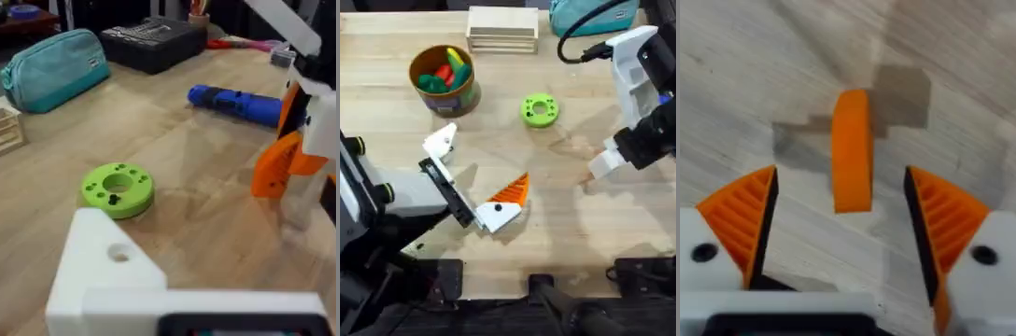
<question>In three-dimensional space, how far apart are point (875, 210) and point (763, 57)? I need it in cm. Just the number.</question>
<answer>15.1</answer>
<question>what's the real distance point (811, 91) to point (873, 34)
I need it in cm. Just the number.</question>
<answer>5.8</answer>
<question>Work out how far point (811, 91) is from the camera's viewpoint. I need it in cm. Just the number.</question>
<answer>24.1</answer>
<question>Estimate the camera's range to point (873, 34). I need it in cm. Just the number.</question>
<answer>21.9</answer>
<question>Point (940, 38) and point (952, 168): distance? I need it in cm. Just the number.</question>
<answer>9.8</answer>
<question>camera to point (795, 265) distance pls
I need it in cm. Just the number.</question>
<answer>33.3</answer>
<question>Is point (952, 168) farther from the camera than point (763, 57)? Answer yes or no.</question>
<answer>yes</answer>
